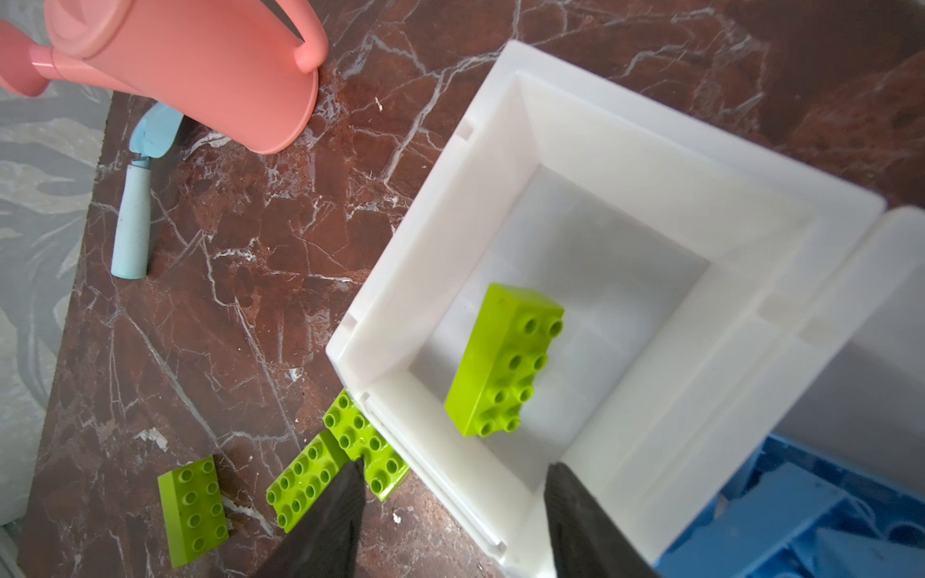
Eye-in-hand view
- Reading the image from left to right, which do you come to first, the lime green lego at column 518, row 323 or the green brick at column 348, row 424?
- the green brick
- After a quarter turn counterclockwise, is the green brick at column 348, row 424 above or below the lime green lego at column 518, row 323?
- below
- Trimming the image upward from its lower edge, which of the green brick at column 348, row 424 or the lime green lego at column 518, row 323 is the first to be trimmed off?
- the green brick
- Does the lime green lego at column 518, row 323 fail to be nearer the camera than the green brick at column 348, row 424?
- no
